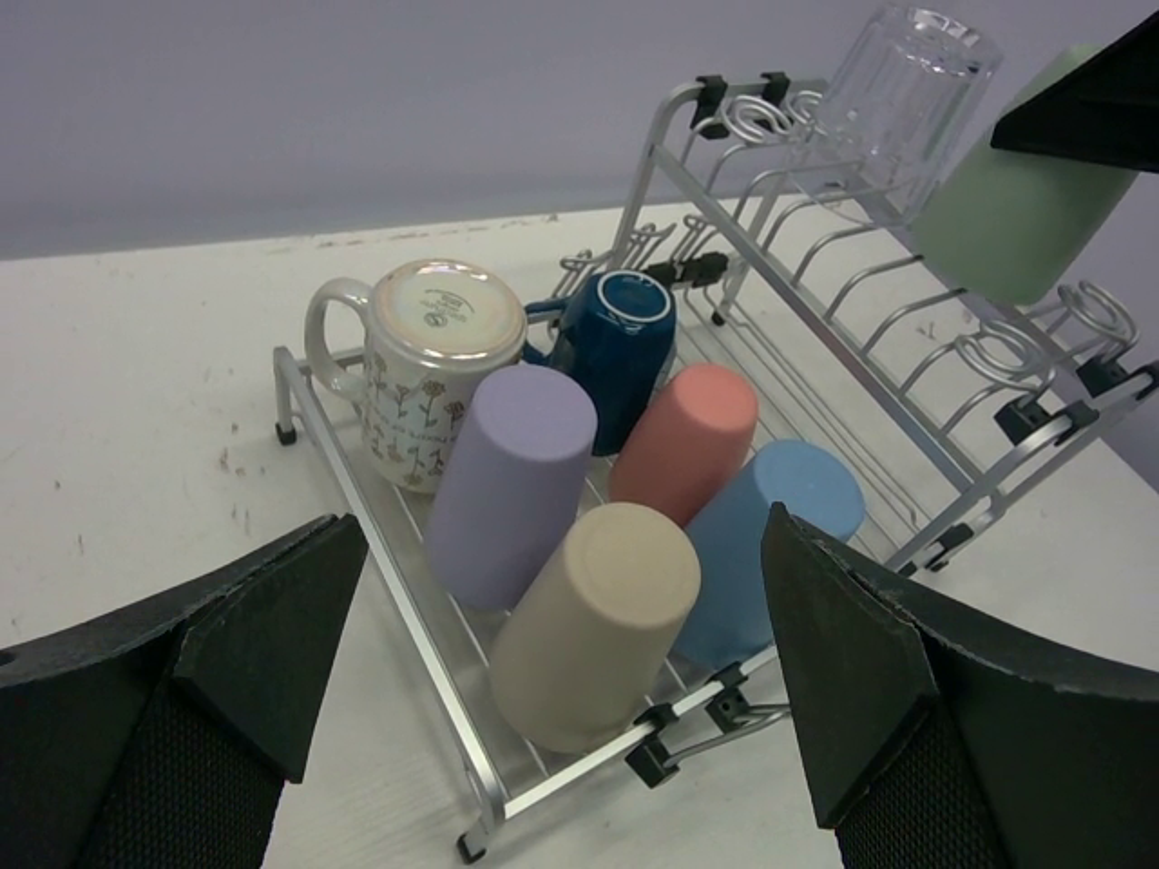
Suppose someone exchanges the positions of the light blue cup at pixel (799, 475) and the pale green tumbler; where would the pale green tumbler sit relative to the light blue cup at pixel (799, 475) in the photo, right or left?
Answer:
left
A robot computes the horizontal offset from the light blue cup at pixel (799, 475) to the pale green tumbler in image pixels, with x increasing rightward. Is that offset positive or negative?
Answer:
positive
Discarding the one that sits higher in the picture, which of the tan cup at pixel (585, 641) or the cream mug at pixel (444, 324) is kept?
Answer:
the tan cup
